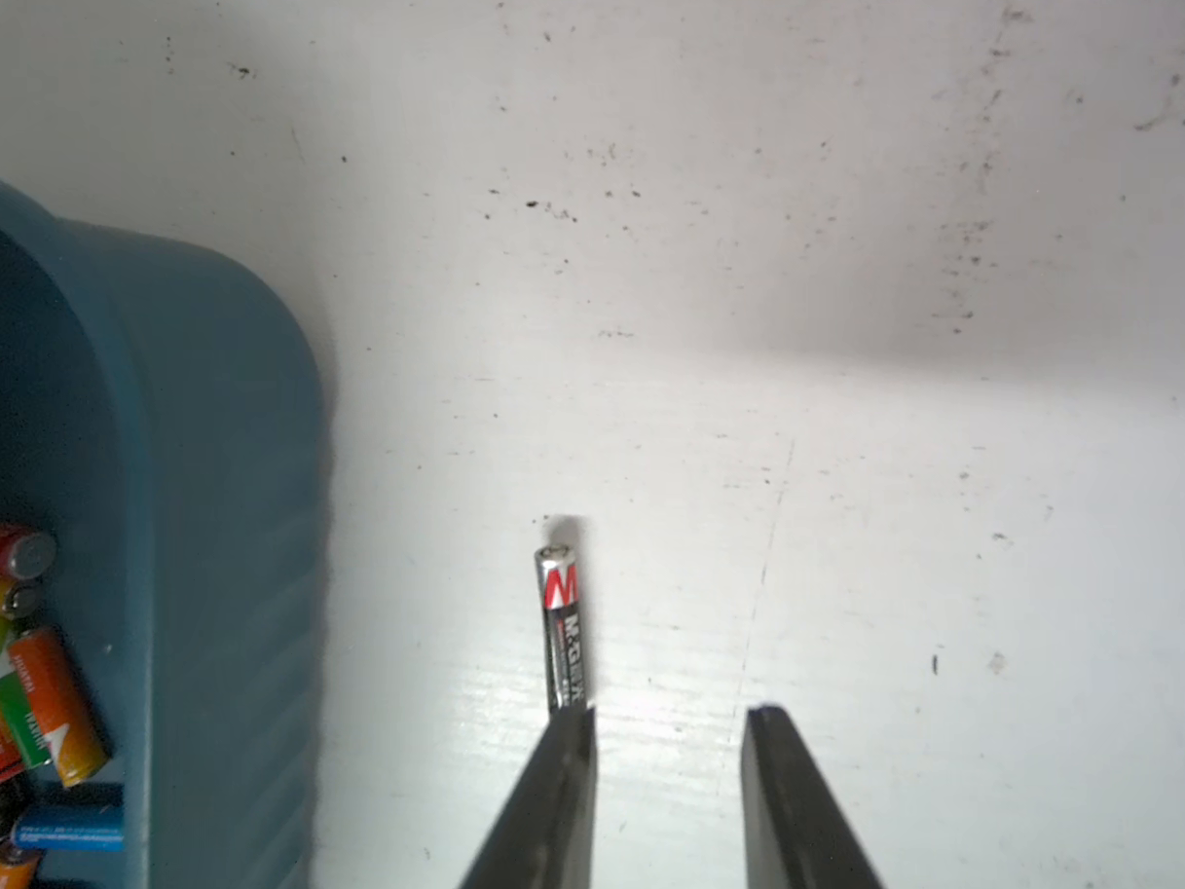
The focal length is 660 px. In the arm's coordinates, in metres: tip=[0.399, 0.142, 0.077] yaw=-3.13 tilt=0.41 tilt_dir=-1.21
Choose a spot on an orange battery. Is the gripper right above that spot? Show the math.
Orange battery: pixel (56, 703)
Spot straight below the gripper: (695, 563)
Error right in the image ≈ -0.184 m
Error up in the image ≈ -0.048 m
Image right, in the arm's axes = (cos(yaw), sin(yaw)) = (cos(-3.13), sin(-3.13)) = (-1.000, -0.012)
Image up, in the arm's axes = (-sin(yaw), cos(yaw)) = (0.012, -1.000)
Move = error right · image right + error up · image up = -0.184 · (-1.000, -0.012) + (-0.048) · (0.012, -1.000) = (0.183, 0.050) m
Goal = tip + move = (0.399, 0.142) + (0.183, 0.050) = (0.582, 0.192) m
Distance to move = √(0.183² + 0.050²) = 0.190 m
Lined up (within 0.02 m)? 0.190 ≥ 0.02, so no
